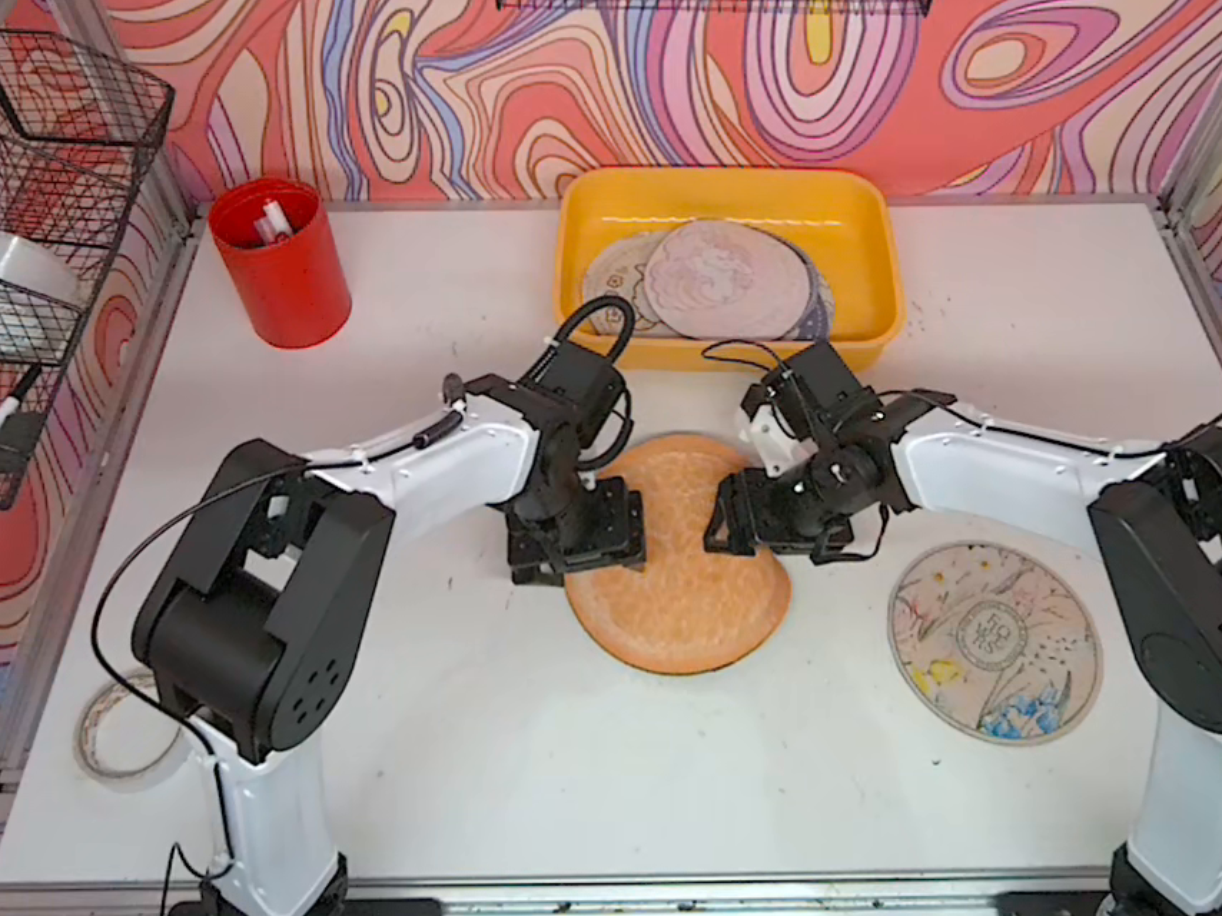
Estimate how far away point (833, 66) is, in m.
1.136
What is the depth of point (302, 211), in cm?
104.5
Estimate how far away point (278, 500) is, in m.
0.545
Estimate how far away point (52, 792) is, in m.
0.830
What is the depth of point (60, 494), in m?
1.024
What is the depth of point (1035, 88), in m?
1.159
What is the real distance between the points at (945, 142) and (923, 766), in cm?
67.5
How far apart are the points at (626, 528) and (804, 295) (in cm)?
38.5
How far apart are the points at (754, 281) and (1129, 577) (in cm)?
64.9
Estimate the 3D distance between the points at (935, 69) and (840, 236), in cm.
20.7
